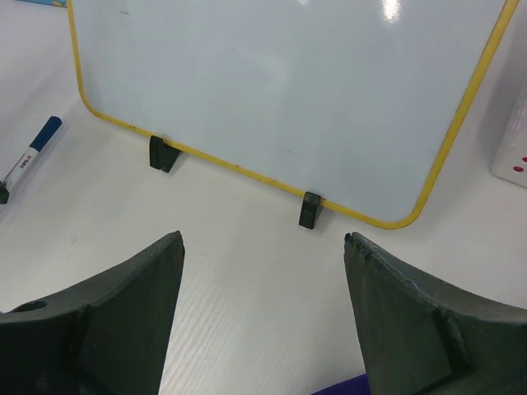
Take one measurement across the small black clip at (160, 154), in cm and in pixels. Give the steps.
Real span ~ 2.7 cm
Edge pixels: (149, 148), (174, 162)
Apparent span = sqrt((174 - 149)**2 + (162 - 148)**2) = 29 px
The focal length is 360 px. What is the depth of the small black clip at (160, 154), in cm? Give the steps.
Distance from the camera = focal length * real span / apparent span = 360 * 2.7 / 29 = 33.5 cm
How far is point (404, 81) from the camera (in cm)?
22.2
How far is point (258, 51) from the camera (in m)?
0.258
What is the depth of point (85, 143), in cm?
38.0
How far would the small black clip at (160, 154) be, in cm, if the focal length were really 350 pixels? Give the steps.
Distance from the camera = focal length * real span / apparent span = 350 * 2.7 / 29 = 32.6 cm
